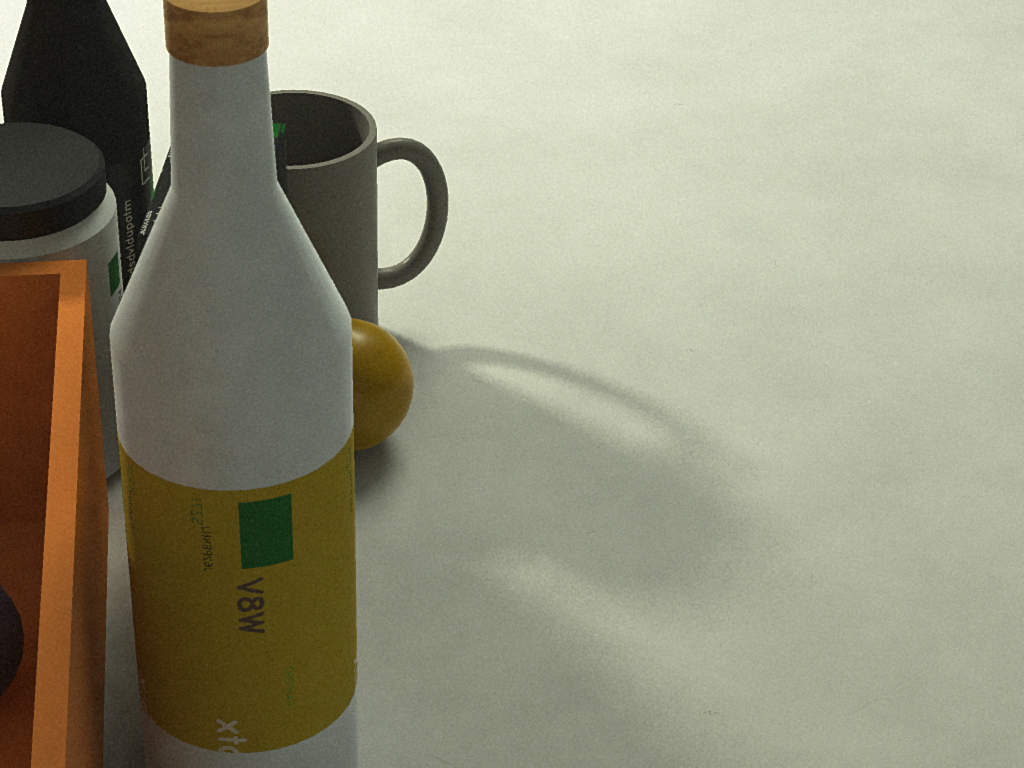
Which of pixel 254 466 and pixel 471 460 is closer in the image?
pixel 254 466

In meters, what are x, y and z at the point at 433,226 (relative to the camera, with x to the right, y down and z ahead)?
(-0.036, -0.072, 1.058)

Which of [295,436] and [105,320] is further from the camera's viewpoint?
[105,320]

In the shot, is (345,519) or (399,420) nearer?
(345,519)

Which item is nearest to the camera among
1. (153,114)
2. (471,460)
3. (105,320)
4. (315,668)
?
(315,668)

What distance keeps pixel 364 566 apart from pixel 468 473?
0.250ft

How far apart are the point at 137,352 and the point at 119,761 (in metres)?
0.194

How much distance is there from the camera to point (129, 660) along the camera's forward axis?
88.2cm

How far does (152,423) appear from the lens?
71.7cm

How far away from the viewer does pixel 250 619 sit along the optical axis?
75.2 centimetres

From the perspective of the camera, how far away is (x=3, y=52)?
1308 mm

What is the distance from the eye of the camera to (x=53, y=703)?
2.243ft

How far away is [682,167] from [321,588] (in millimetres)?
513

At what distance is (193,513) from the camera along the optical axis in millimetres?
729

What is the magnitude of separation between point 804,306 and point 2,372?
394mm

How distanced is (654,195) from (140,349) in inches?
20.61

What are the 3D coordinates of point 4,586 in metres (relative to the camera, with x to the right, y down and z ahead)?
(-0.199, 0.079, 0.912)

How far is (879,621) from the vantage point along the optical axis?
2.994ft

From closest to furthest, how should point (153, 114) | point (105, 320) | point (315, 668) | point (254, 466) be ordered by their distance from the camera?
point (254, 466), point (315, 668), point (105, 320), point (153, 114)

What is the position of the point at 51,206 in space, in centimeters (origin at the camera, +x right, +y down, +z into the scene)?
(-17.6, -6.8, 88.9)

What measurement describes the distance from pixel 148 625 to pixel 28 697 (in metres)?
0.112

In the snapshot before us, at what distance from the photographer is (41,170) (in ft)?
2.979

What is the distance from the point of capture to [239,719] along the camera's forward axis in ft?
2.543
